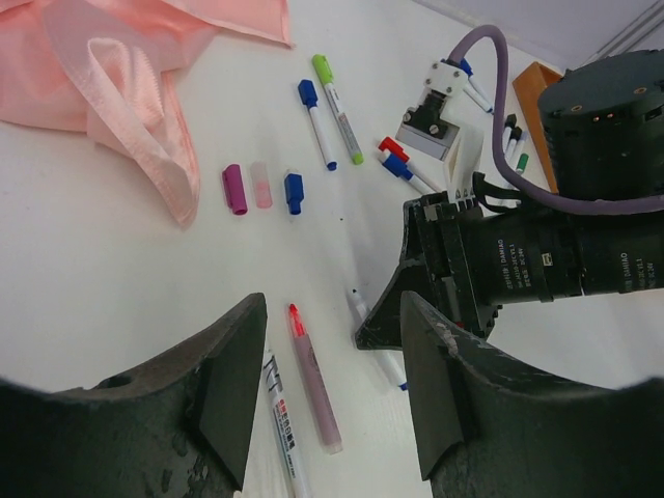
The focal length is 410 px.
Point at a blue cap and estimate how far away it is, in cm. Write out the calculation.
Position in the image: (293, 193)
Edge pixels: (294, 173), (294, 214)
Size in pixels = 214 - 173 = 41 px
Real size ≈ 3.6 cm
Distance = focal length · real size / size in pixels = 410 · 3.6 / 41 = 36.0 cm
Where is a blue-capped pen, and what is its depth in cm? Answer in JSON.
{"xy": [316, 125], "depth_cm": 39.7}
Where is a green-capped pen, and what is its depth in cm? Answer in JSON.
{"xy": [338, 111], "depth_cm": 41.9}
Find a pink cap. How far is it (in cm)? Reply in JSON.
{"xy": [261, 186], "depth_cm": 33.1}
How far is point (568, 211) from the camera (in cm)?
20.5
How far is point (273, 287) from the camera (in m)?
0.304
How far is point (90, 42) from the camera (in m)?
0.226
